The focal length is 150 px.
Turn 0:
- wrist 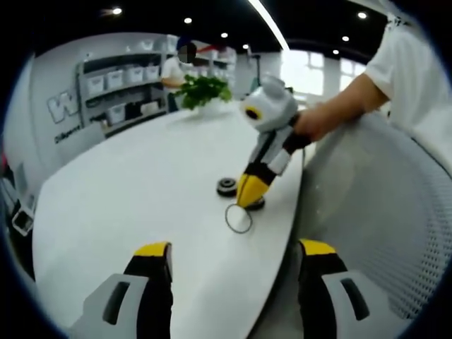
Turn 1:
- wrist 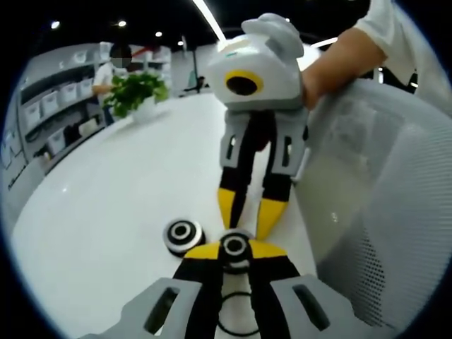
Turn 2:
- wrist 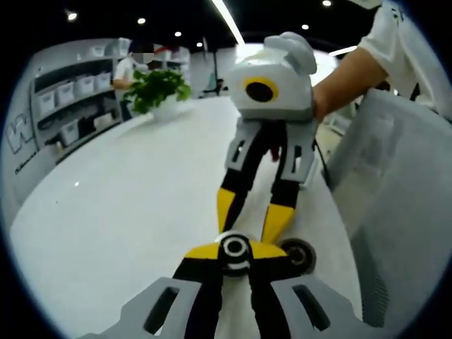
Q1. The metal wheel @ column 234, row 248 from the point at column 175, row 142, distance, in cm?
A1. 36.2 cm

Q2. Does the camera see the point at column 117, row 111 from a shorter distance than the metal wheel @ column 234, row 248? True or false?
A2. False

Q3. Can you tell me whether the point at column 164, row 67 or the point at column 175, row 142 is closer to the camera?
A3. The point at column 175, row 142

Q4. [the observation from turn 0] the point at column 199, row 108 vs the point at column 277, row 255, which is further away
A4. The point at column 199, row 108

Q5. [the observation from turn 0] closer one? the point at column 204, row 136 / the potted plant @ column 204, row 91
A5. The point at column 204, row 136

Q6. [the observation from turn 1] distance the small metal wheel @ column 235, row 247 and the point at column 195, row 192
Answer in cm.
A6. 11.2 cm

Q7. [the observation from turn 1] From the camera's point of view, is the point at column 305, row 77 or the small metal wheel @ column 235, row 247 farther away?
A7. The point at column 305, row 77

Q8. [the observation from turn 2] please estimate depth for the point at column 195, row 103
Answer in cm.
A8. 123.4 cm

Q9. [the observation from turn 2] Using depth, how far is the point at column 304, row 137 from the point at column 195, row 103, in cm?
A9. 132.1 cm

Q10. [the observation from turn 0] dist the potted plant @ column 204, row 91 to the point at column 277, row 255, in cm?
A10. 87.5 cm

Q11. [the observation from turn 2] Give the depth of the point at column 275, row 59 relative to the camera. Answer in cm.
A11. 8.7 cm

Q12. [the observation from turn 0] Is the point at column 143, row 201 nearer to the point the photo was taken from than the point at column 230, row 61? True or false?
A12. True

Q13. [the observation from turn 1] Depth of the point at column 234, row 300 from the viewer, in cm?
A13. 9.4 cm

